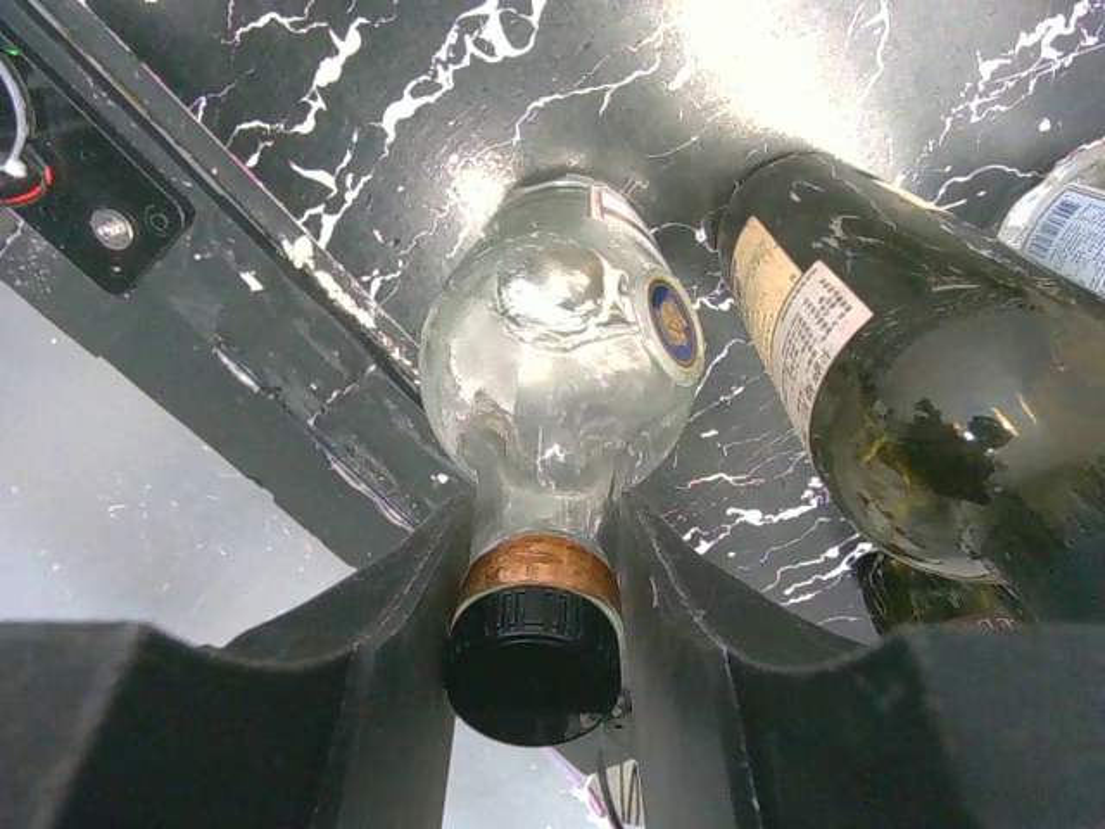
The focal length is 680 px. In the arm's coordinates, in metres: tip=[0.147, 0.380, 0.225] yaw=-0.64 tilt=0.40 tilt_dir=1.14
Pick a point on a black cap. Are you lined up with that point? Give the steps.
Black cap: pixel (536, 665)
Going straight down, the gripper lands at: (546, 511)
Offset right in the picture ≈ 0.002 m
Offset up in the picture ≈ -0.003 m
Picture right, in the arm's axes = (cos(yaw), sin(yaw)) = (cos(-0.64), sin(-0.64)) = (0.802, -0.597)
Picture up, in the arm's axes = (-sin(yaw), cos(yaw)) = (0.597, 0.802)
Move = offset right × picture right + offset up × picture up = 0.002 × (0.802, -0.597) + (-0.003) × (0.597, 0.802) = (0.000, -0.004) m
Goal = tip + move = (0.147, 0.380) + (0.000, -0.004) = (0.147, 0.376) m
Length of the move = √(0.000² + (-0.004)²) = 0.004 m
Lined up (within 0.02 m)? 0.004 < 0.02, so yes
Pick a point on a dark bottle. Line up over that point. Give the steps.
Dark bottle: pixel (903, 594)
Going straight down, the gripper lands at: (546, 511)
Offset right in the picture ≈ 0.180 m
Offset up in the picture ≈ -0.164 m
Picture right, in the arm's axes = (cos(yaw), sin(yaw)) = (cos(-0.64), sin(-0.64)) = (0.802, -0.597)
Picture up, in the arm's axes = (-sin(yaw), cos(yaw)) = (0.597, 0.802)
Move = offset right × picture right + offset up × picture up = 0.180 × (0.802, -0.597) + (-0.164) × (0.597, 0.802) = (0.046, -0.239) m
Goal = tip + move = (0.147, 0.380) + (0.046, -0.239) = (0.193, 0.141) m
Length of the move = √(0.046² + (-0.239)²) = 0.243 m
Lined up before moving (within 0.02 m)? 0.243 ≥ 0.02, so no
